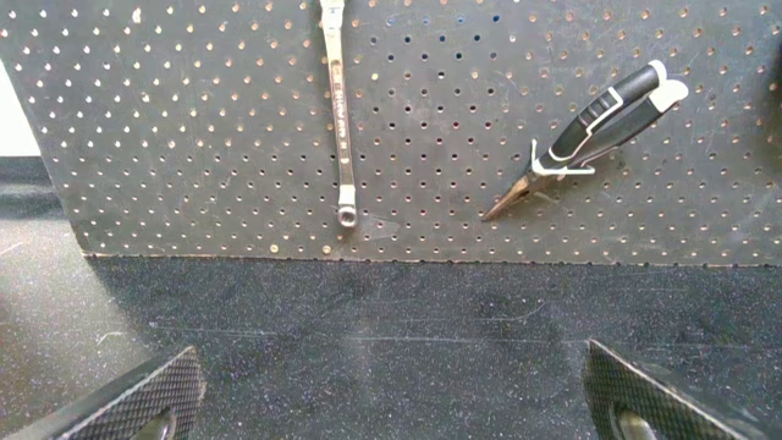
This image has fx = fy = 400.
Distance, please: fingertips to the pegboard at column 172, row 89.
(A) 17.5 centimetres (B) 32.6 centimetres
B
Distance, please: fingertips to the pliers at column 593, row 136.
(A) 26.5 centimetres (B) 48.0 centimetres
A
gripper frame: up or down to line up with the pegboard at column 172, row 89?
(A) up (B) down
A
